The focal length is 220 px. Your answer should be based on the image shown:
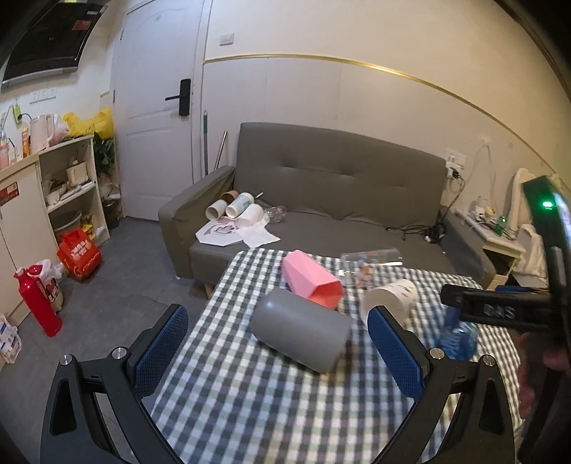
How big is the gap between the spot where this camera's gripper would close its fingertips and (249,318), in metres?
0.176

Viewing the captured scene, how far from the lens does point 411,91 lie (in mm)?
817

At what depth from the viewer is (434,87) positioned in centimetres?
75.4

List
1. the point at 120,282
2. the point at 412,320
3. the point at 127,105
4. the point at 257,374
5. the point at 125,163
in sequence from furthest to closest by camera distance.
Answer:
the point at 125,163 > the point at 127,105 > the point at 120,282 > the point at 412,320 > the point at 257,374

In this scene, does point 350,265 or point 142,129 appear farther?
point 142,129

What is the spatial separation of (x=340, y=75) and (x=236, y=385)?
131.3 centimetres

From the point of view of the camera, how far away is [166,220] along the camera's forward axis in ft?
2.451

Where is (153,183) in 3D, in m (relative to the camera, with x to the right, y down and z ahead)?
(-0.941, -0.467, 1.431)

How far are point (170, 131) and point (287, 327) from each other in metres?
1.499

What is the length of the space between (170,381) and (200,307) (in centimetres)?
78.8

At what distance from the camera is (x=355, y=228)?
39.84 inches

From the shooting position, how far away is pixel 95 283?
94.4cm

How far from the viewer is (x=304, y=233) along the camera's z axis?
0.946 meters

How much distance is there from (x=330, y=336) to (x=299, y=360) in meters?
0.045

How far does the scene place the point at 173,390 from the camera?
0.596 ft

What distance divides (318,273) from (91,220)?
180.1cm

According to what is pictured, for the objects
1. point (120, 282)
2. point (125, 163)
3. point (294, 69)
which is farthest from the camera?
point (125, 163)

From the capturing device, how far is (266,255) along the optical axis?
0.422 meters

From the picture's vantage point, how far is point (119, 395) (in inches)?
1.66

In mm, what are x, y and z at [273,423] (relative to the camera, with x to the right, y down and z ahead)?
(-3, 178, 167)

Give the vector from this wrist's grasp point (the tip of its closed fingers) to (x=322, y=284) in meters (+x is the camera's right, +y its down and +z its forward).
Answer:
(0.058, 0.016, 0.141)

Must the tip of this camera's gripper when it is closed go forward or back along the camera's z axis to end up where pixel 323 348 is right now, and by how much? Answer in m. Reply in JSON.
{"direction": "forward", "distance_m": 0.063}

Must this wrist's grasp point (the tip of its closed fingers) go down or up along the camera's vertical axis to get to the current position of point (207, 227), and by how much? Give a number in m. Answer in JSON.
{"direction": "up", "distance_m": 0.109}

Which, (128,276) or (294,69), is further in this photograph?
(128,276)

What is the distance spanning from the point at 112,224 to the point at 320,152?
1.702 meters

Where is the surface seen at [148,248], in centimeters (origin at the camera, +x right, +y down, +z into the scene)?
(-86.4, 2.7, 129.1)
